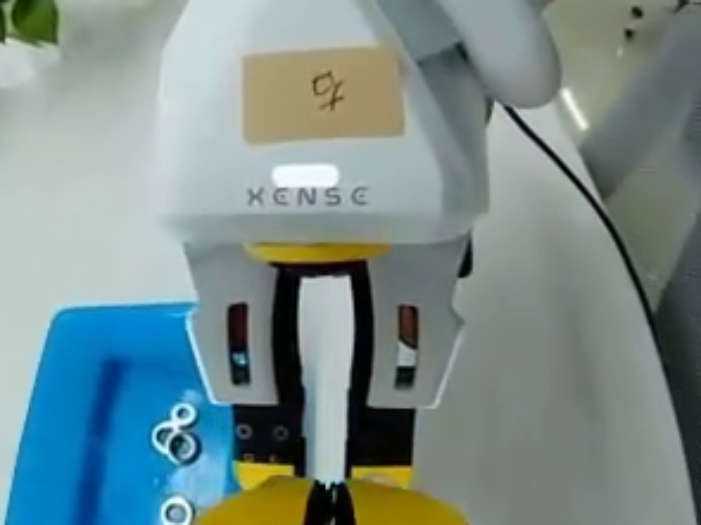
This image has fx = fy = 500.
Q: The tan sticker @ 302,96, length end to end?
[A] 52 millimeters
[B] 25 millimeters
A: [B]
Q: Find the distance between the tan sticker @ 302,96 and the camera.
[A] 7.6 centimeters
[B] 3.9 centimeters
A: [A]
